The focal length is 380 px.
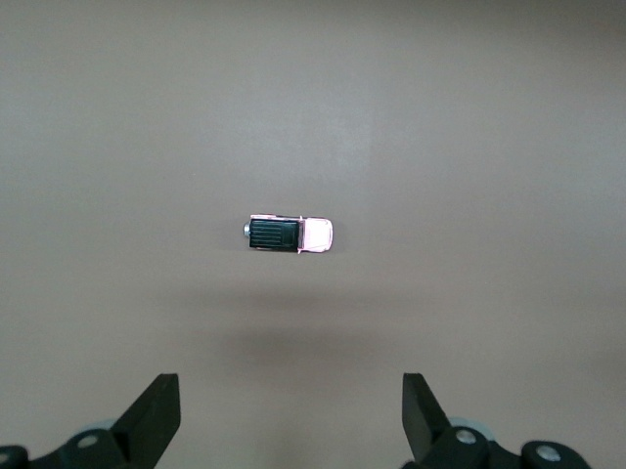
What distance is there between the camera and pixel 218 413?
24.50 inches

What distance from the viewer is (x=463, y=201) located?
1.939 ft

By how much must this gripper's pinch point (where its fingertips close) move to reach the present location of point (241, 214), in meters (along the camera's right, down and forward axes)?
(-0.106, -0.100, 0.425)

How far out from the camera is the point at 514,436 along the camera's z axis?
63.3 cm

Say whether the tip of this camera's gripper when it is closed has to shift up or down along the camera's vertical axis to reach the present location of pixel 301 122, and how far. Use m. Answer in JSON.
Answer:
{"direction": "up", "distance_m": 0.239}

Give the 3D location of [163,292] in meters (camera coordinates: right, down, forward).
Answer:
(-0.241, 0.086, 0.599)

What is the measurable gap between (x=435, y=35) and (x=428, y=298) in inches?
15.85

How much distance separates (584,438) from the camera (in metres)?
0.636

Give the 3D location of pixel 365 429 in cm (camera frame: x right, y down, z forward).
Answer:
(8.2, 31.8, 62.9)

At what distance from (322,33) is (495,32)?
26.0 cm

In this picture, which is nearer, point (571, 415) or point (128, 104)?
point (128, 104)

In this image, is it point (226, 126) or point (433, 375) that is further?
point (433, 375)

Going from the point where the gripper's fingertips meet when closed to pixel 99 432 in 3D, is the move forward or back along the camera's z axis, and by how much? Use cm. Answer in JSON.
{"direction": "back", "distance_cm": 5.4}

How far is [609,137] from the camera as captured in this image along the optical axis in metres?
0.583

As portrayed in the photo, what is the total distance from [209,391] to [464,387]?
0.419 meters

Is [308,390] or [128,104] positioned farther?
[308,390]

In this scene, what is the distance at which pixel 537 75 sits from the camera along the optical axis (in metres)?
0.572

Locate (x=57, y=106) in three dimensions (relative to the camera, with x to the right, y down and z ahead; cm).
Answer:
(-39.0, -20.0, 56.5)

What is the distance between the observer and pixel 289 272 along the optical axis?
60.0cm

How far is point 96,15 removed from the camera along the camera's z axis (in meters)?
0.552

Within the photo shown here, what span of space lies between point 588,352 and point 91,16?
937 millimetres

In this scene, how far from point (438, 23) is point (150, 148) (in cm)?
47.3

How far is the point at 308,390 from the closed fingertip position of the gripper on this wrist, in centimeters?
49.3

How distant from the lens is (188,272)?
0.597 m

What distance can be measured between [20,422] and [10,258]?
0.272 meters
